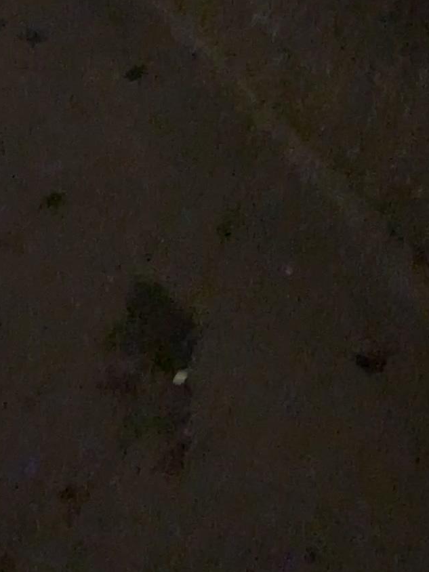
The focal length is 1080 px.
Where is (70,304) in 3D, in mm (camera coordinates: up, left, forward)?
(-31, 242, 1816)

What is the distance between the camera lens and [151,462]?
5.16 ft

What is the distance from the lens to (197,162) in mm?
2101

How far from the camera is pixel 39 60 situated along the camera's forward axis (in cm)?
242

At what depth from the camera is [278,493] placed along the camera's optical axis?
1.53m

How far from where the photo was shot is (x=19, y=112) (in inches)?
89.2

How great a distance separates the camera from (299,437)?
5.23 feet

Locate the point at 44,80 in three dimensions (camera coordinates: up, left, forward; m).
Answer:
(0.45, 0.38, 2.35)

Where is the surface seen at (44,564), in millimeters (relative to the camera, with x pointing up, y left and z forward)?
(-362, 223, 1465)

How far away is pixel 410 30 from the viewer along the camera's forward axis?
1497 mm

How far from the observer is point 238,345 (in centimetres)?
173

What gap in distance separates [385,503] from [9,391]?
0.59 metres

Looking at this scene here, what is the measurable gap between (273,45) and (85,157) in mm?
439

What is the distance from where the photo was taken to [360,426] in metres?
1.60
